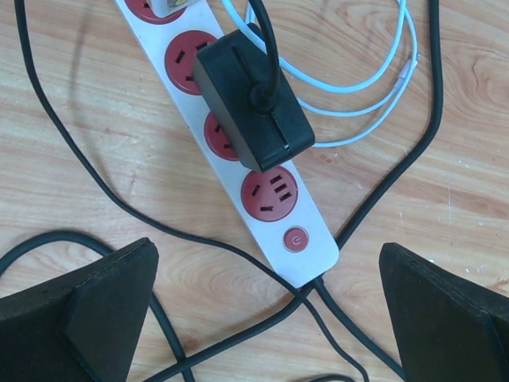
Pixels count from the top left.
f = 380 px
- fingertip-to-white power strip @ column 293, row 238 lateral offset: Right by 14 mm.
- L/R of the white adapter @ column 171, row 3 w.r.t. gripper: Left.
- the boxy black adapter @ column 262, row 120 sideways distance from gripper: Left by 4 mm.
